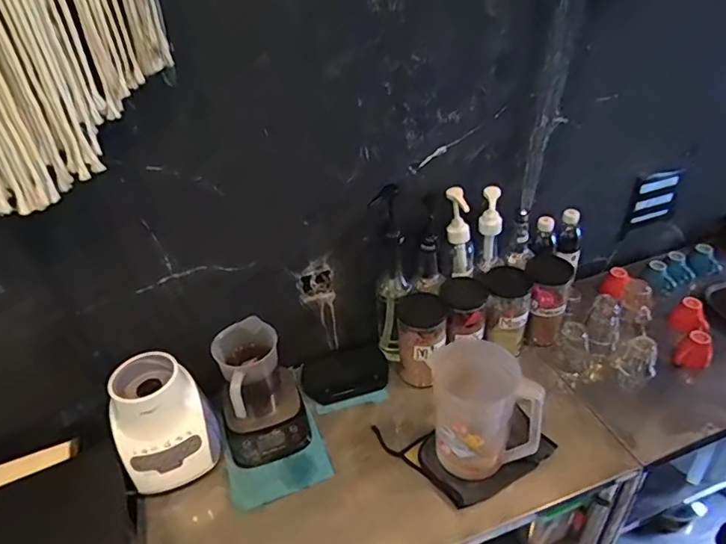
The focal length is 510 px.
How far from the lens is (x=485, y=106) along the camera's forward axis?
90.9cm

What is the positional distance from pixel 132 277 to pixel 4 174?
25.4 cm

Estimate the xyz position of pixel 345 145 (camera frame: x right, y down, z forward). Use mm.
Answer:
(-29, -211, 859)

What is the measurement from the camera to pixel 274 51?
742 mm

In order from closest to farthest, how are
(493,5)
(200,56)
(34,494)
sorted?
(200,56) < (493,5) < (34,494)

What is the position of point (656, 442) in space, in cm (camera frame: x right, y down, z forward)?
(54.5, 31.7, 95.9)

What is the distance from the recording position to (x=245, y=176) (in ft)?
2.752

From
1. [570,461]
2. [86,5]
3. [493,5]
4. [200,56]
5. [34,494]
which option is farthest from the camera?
[34,494]

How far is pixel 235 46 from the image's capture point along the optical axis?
725 millimetres

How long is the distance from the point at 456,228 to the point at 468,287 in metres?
0.123

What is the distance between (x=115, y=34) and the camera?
2.078ft

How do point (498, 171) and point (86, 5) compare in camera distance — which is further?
point (498, 171)

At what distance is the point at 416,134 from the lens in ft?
2.928

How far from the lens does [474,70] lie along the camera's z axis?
869 millimetres

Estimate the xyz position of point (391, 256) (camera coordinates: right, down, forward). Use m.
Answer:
(0.055, -0.030, 0.999)

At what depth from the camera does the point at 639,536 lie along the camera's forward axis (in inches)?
54.87

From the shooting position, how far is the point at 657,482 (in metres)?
1.178

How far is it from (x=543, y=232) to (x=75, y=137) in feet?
2.873

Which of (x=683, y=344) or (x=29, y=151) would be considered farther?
(x=683, y=344)

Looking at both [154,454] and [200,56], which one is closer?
[200,56]

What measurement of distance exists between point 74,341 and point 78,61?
49.2cm

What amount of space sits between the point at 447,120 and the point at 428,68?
105 mm

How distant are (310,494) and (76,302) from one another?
1.698ft
